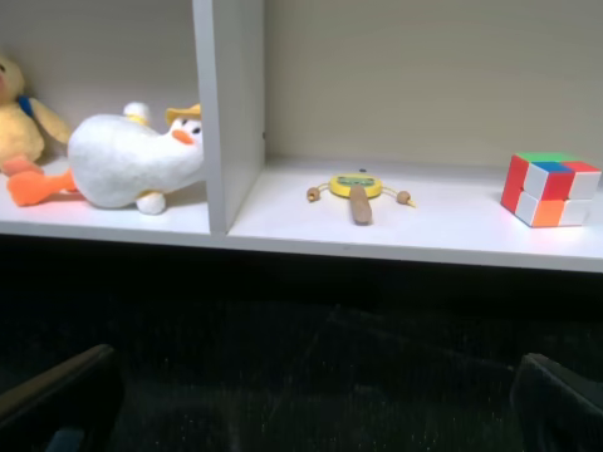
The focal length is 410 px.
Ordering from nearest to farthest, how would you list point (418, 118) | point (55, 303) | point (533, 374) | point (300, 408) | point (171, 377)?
point (533, 374), point (300, 408), point (171, 377), point (55, 303), point (418, 118)

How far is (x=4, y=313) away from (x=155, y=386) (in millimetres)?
177

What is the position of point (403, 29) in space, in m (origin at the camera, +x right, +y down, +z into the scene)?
(0.105, -0.200, 0.414)

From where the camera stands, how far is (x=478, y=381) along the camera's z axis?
0.30m

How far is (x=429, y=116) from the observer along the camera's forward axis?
1.482ft

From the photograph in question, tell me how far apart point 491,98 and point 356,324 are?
28.7 cm

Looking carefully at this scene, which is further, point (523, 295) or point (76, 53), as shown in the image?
point (76, 53)

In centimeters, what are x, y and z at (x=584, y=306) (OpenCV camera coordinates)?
(26.8, 7.7, 37.5)

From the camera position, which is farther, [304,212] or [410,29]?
[410,29]

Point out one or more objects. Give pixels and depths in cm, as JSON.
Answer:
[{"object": "multicoloured cube", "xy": [548, 188], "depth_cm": 32.4}, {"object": "stick", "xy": [359, 192], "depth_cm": 37.0}, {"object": "white plush bird", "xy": [124, 160], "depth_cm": 32.1}]

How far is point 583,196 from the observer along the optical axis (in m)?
0.33

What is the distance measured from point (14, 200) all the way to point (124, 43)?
189mm

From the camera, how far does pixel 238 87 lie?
328 mm

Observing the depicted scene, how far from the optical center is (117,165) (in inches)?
12.67

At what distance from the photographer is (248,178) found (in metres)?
0.38

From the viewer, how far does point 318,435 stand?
0.870ft

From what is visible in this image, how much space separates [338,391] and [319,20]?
0.35m

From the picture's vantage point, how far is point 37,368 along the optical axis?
1.041 feet
